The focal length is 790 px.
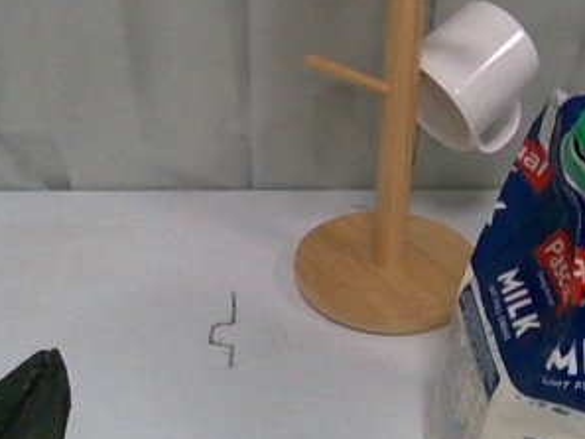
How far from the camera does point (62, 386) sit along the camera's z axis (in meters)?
0.101

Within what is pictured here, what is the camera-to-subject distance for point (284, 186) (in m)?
0.635

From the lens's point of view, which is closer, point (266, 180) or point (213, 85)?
point (213, 85)

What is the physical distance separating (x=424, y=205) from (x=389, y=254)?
0.111m

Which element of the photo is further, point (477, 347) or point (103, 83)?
point (103, 83)

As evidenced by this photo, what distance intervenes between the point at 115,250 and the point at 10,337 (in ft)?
0.345

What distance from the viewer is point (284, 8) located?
0.521m

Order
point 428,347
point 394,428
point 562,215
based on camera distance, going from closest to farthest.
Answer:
1. point 562,215
2. point 394,428
3. point 428,347

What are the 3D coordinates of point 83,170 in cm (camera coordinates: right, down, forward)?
(-16.5, -3.9, 62.4)

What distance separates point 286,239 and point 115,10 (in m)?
0.202

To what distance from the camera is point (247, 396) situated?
455mm

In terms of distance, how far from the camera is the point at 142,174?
0.627m

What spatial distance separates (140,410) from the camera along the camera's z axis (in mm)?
447

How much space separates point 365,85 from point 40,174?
0.309 metres

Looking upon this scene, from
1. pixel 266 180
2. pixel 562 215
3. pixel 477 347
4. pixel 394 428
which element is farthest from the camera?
pixel 266 180

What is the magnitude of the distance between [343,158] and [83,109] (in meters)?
0.200

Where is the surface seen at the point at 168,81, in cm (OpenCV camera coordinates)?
(-8.9, -9.9, 56.4)

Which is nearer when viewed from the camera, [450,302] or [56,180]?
[450,302]

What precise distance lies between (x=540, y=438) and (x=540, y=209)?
9.3cm

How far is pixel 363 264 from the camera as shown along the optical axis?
0.535 meters

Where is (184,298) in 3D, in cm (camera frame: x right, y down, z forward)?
(-7.2, 5.2, 53.0)

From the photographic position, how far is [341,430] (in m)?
0.434

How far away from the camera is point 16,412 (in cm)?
8.6
